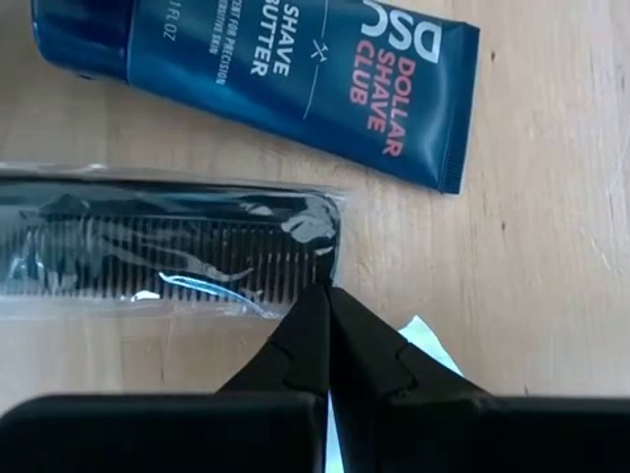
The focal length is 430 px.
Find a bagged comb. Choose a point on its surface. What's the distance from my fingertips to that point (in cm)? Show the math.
Where the fingertips would meet: pixel (329, 307), depth ≈ 10.9 cm
Bagged comb: pixel (166, 237), depth ≈ 10.8 cm
Forward = object depth - fingertip depth = 10.8 - 10.9 = -0.1 cm
Right of the fingertips ≈ -4.1 cm
Down from the fingertips ≈ -1.8 cm
Straight-line distance = √(forward² + right² + down²) = √((-0.1)² + (-4.1)² + (-1.8)²) = 4.5 cm
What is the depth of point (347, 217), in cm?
10.9
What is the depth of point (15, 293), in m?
0.102
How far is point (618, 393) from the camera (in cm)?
11.4
